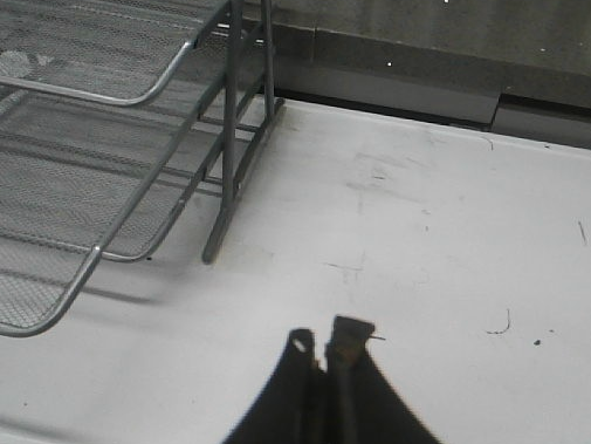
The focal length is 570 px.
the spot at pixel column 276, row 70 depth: 69.9 cm
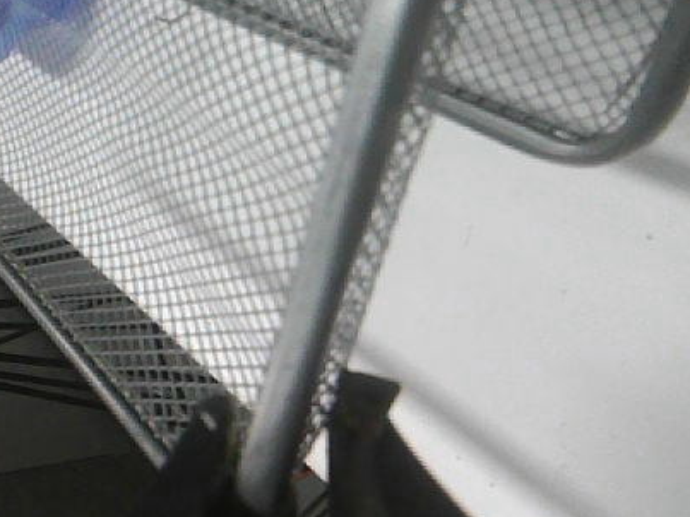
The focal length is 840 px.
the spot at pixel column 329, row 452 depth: 10.0 cm
